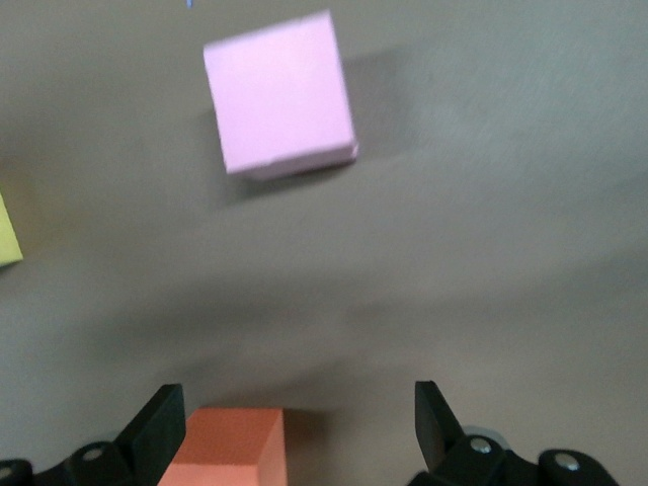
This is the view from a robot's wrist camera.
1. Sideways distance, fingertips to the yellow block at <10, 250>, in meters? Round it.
0.21m to the left
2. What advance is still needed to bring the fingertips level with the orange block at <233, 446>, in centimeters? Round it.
6cm
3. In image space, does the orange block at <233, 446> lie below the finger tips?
Yes
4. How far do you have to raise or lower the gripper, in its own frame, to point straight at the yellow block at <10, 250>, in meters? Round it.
0.04m up
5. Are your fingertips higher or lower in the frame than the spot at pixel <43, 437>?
Higher
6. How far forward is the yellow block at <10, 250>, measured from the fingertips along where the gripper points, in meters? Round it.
0.11m
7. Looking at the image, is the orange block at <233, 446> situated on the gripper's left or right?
Left
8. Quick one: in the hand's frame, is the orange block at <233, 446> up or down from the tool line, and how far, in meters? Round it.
0.06m down
